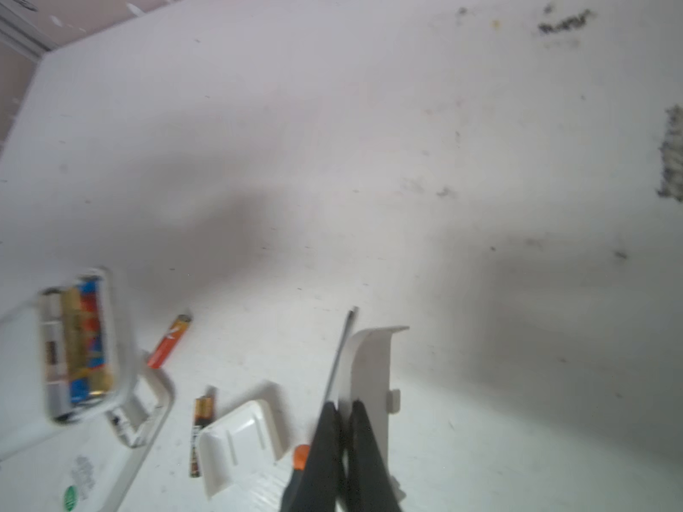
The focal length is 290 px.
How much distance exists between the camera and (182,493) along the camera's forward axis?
0.642 ft

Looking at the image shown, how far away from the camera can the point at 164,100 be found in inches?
12.54

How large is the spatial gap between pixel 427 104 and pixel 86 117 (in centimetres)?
45.3

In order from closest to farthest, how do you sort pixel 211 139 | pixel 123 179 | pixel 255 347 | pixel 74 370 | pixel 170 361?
pixel 74 370
pixel 255 347
pixel 170 361
pixel 211 139
pixel 123 179

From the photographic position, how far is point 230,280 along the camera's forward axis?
0.725 ft

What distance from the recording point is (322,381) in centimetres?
17.5

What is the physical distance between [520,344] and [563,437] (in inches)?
1.49

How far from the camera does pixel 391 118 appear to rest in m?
0.20

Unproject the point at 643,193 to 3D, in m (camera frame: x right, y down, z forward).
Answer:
(0.142, -0.028, 0.133)

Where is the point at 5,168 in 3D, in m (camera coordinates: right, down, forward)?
(-0.534, -0.130, 0.459)

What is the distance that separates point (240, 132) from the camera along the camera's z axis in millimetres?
256

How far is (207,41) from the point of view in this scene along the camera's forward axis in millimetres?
312

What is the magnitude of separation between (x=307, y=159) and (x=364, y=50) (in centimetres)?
9.2

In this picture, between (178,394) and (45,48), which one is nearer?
(178,394)

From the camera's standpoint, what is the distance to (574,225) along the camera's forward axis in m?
0.14

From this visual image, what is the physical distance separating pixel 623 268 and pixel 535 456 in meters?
0.09

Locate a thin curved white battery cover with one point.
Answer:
[372, 368]

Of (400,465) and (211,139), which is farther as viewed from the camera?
(211,139)
